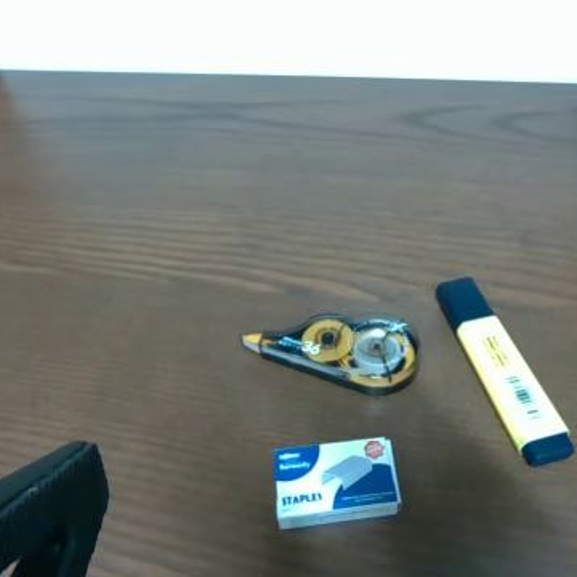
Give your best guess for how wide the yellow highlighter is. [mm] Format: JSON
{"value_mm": 24}
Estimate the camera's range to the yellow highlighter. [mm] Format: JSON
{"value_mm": 246}
